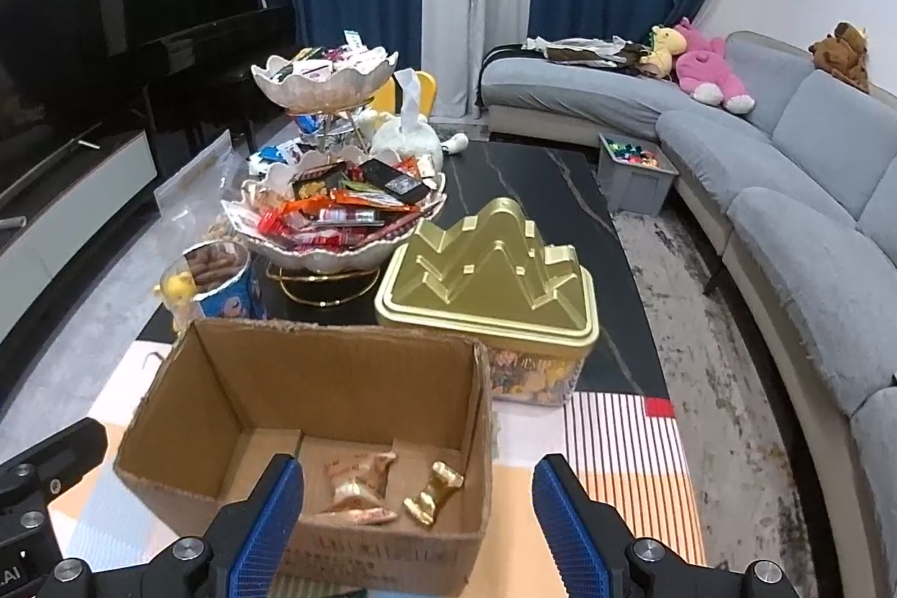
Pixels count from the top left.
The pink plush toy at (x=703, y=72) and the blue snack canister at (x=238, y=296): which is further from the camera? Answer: the pink plush toy
